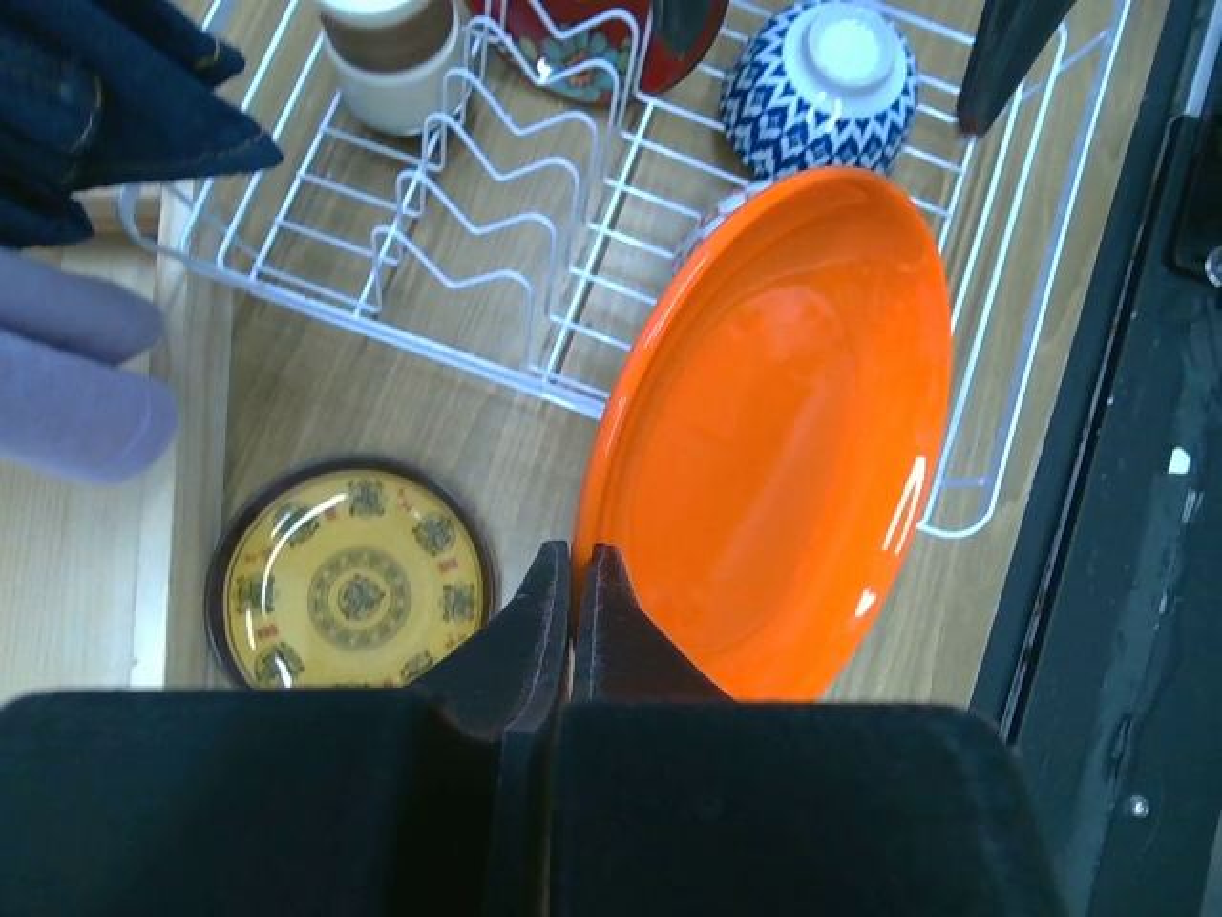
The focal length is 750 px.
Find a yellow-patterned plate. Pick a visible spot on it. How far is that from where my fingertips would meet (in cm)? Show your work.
Where the fingertips would meet: pixel (583, 562), depth ≈ 14.9 cm
Yellow-patterned plate: pixel (350, 577), depth ≈ 40.8 cm
Ahead = object depth − fingertip depth = 40.8 − 14.9 = 25.9 cm
Right of the fingertips ≈ -13.9 cm
Down from the fingertips ≈ 4.2 cm
Distance = √(ahead² + right² + down²) = √(25.9² + (-13.9)² + 4.2²) = 29.7 cm
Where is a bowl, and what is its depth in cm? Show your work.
Position in the image: (821, 90)
Opposite edges: (723, 92), (918, 83)
Size in pixels = √((918 − 723)² + (92 − 83)²) = 195 px
Real size ≈ 10.5 cm
Distance from the camera = focal length × real size / size in pixels = 750 × 10.5 / 195 = 40.4 cm
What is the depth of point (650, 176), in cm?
45.6
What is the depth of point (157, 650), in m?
0.350
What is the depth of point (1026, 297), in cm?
46.3
